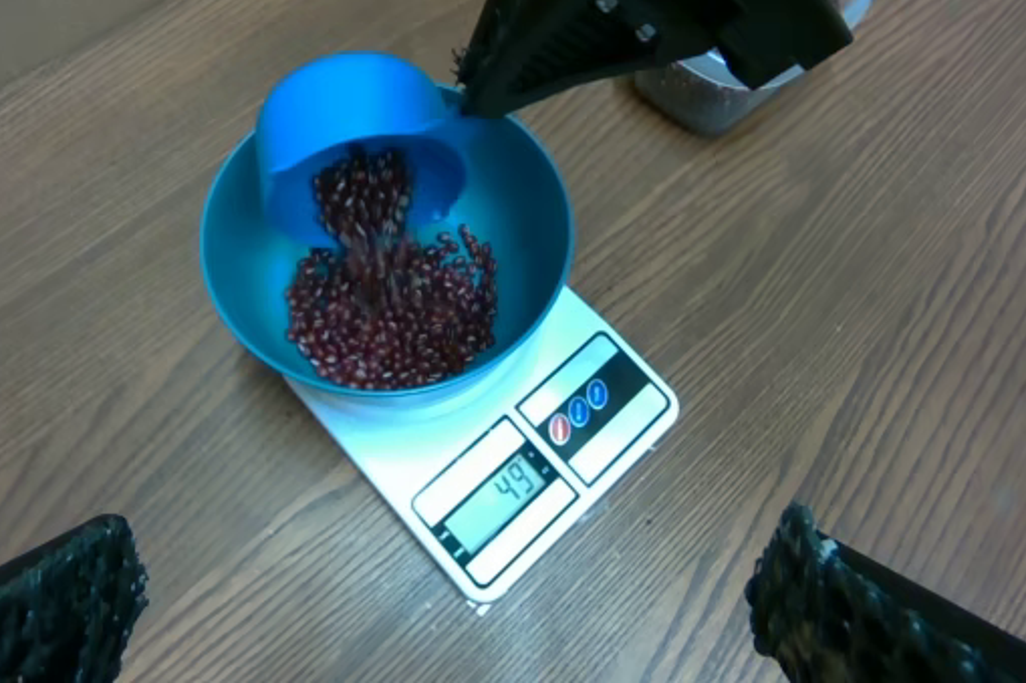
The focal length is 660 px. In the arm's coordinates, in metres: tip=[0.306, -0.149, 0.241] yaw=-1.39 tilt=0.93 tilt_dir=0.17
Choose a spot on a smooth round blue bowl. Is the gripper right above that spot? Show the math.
Smooth round blue bowl: at (513, 202)
Spot straight below the gripper: (448, 623)
Offset right in the image ~ 0.030 m
Offset up in the image ~ 0.203 m
Image right, in the arm's axes = (cos(yaw), sin(yaw)) = (cos(-1.39), sin(-1.39)) = (0.180, -0.984)
Image up, in the arm's axes = (-sin(yaw), cos(yaw)) = (0.984, 0.180)
Move = offset right * image right + offset up * image up = 0.030 * (0.180, -0.984) + 0.203 * (0.984, 0.180) = (0.205, 0.007) m
New position = tip + move = (0.306, -0.149) + (0.205, 0.007) = (0.511, -0.142) m
Distance to move = sqrt(0.205**2 + 0.007**2) = 0.205 m
Lined up (within 0.02 m)? 0.205 >= 0.02, so no
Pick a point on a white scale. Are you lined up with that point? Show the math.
White scale: at (490, 462)
Spot straight below the gripper: (448, 623)
Offset right in the image ~ 0.020 m
Offset up in the image ~ 0.075 m
Image right, in the arm's axes = (cos(yaw), sin(yaw)) = (cos(-1.39), sin(-1.39)) = (0.180, -0.984)
Image up, in the arm's axes = (-sin(yaw), cos(yaw)) = (0.984, 0.180)
Move = offset right * image right + offset up * image up = 0.020 * (0.180, -0.984) + 0.075 * (0.984, 0.180) = (0.077, -0.006) m
New position = tip + move = (0.306, -0.149) + (0.077, -0.006) = (0.383, -0.155) m
Distance to move = sqrt(0.077**2 + (-0.006)**2) = 0.077 m
Lined up (within 0.02 m)? 0.077 >= 0.02, so no
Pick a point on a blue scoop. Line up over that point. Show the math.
Blue scoop: at (357, 97)
Spot straight below the gripper: (448, 623)
Offset right in the image ~ -0.037 m
Offset up in the image ~ 0.166 m
Image right, in the arm's axes = (cos(yaw), sin(yaw)) = (cos(-1.39), sin(-1.39)) = (0.180, -0.984)
Image up, in the arm's axes = (-sin(yaw), cos(yaw)) = (0.984, 0.180)
Move = offset right * image right + offset up * image up = -0.037 * (0.180, -0.984) + 0.166 * (0.984, 0.180) = (0.157, 0.066) m
New position = tip + move = (0.306, -0.149) + (0.157, 0.066) = (0.463, -0.083) m
Distance to move = sqrt(0.157**2 + 0.066**2) = 0.170 m
Already lined up (within 0.02 m)? 0.170 >= 0.02, so no
